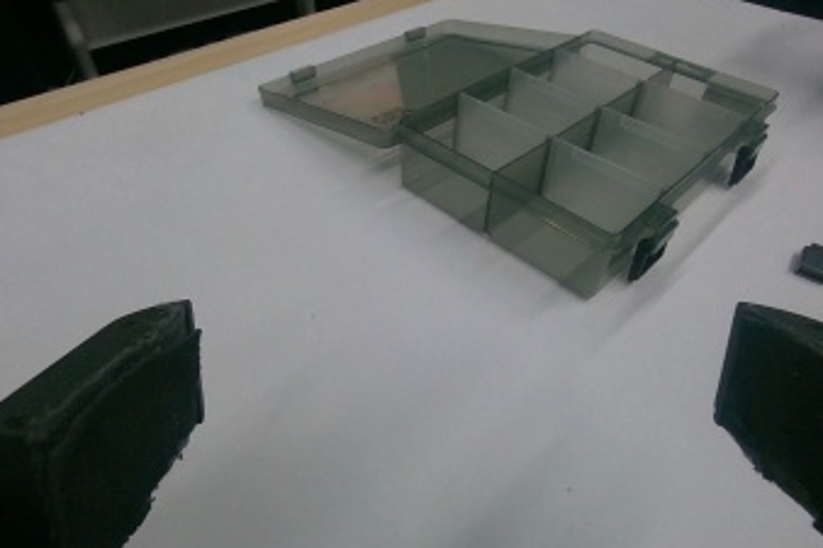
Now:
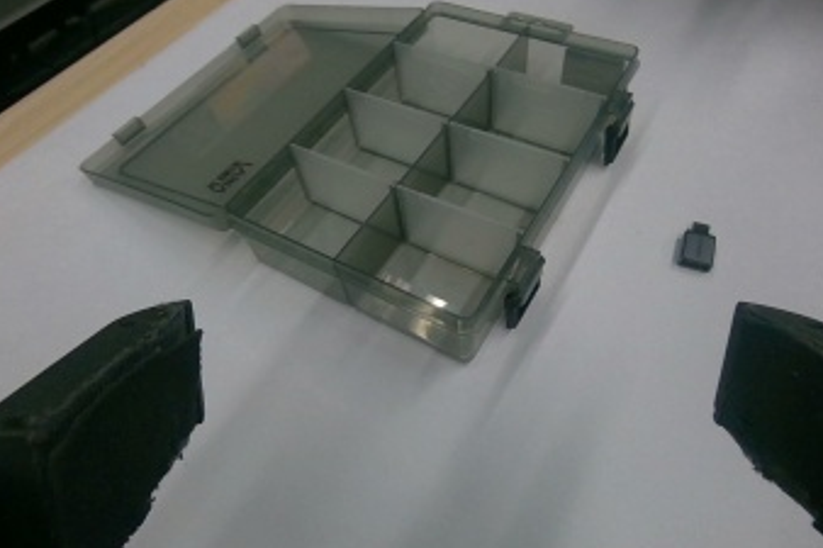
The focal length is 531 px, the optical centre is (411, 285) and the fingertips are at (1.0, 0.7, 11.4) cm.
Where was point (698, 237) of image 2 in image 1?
[817, 253]
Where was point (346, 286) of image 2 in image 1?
[494, 206]
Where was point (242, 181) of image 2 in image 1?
[405, 117]
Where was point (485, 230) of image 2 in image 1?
[631, 183]
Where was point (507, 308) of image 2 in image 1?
[638, 253]
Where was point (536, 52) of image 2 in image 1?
[678, 84]
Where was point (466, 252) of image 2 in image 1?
[600, 211]
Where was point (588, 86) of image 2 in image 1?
[730, 109]
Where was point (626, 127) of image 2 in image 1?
[755, 157]
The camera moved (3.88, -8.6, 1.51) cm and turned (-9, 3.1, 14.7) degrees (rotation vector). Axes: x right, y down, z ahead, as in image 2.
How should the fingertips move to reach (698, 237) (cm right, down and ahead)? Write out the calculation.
In image 1: (817, 253)
Lens distortion: small
Without the rotation = (817, 253) rotated by (9, -3.1, -14.7) degrees = (756, 72)
Disparity in y = 72 − 237 = -165 px
Pixels from centre = 72 − 285 = -213 px
Depth = (focal length × move down − pixels from centre × move ahead) ÷ disparity = (531 × (-8.6) − (-213) × 1.51) ÷ (-165) = (-4566.6 − (-321.63)) ÷ (-165) = -4244.97 ÷ (-165) = 25.7 cm
Right of the camera = (x − centre x) × depth ÷ focal length = (698 − 411) × 25.7 ÷ 531 = 13.9 cm
Down from the camera = (y − centre y) × depth ÷ focal length = (237 − 285) × 25.7 ÷ 531 = -2.3 cm
From the fingertips = (right, down, depth) − fingertips = (13.9, -2.3, 25.7) − (1.0, 0.7, 11.4) = (12.9, -3.0, 14.3) cm
Between the fingers? no
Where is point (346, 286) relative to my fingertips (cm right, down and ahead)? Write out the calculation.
In image 1: (494, 206)
Lens distortion: small
Without the rotation = (494, 206) rotated by (9, -3.1, -14.7) degrees = (433, 104)
Disparity in y = 104 − 286 = -182 px
Pixels from centre = 104 − 285 = -181 px
Depth = (focal length × move down − pixels from centre × move ahead) ÷ disparity = (531 × (-8.6) − (-181) × 1.51) ÷ (-182) = (-4566.6 − (-273.31)) ÷ (-182) = -4293.29 ÷ (-182) = 23.6 cm
Right of the camera = (x − centre x) × depth ÷ focal length = (346 − 411) × 23.6 ÷ 531 = -2.9 cm
Down from the camera = (y − centre y) × depth ÷ focal length = (286 − 285) × 23.6 ÷ 531 = 0.0 cm
From the fingertips = (right, down, depth) − fingertips = (-2.9, 0.0, 23.6) − (1.0, 0.7, 11.4) = (-3.9, -0.7, 12.2) cm
Between the fingers? no
